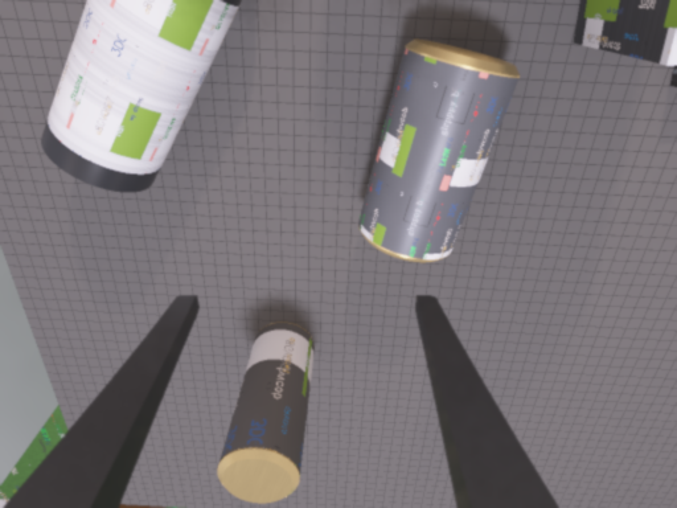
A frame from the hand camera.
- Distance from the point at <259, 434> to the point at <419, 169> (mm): 191
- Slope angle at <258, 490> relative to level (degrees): 0
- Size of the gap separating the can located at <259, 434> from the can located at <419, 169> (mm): 118
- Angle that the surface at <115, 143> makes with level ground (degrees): 22
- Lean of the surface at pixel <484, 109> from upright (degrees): 67
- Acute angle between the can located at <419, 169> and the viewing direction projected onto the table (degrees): 9
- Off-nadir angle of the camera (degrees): 30
